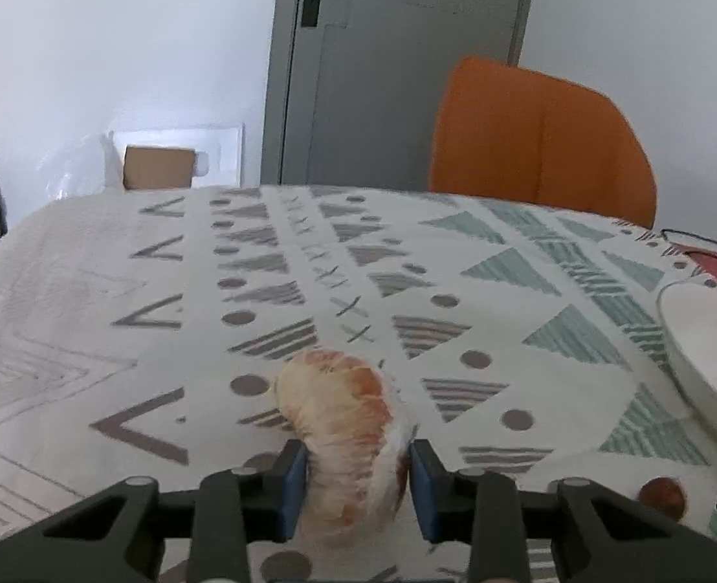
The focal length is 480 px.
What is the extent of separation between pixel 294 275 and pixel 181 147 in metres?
1.390

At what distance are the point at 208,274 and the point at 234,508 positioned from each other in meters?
0.240

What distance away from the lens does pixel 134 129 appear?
1447mm

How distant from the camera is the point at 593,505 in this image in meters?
0.082

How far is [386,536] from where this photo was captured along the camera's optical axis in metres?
0.165

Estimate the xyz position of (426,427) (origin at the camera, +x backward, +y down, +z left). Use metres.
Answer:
(-0.218, 0.063, -0.032)

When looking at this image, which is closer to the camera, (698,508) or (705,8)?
(698,508)

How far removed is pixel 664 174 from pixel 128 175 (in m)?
1.603

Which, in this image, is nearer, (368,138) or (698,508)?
(698,508)

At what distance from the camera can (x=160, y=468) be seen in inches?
6.78

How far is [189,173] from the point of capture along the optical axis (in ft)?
4.983

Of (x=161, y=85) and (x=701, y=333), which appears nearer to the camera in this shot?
(x=701, y=333)

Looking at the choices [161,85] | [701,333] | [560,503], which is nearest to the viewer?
[560,503]

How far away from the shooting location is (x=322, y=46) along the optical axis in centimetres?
145.2

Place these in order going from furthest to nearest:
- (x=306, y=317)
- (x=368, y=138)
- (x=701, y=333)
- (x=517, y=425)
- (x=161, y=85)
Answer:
(x=368, y=138) > (x=161, y=85) > (x=701, y=333) > (x=306, y=317) > (x=517, y=425)

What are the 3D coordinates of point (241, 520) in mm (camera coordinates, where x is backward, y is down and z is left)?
(-77, 40, 21)

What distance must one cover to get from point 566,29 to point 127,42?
4.667 ft

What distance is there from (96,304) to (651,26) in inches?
54.38

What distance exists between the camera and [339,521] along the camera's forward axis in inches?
5.03

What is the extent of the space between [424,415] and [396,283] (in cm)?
11.2

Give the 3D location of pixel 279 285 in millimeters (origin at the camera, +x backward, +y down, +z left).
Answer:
(-299, -4, 49)

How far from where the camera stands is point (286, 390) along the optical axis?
0.174 m

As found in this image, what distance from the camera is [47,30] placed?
1177 mm
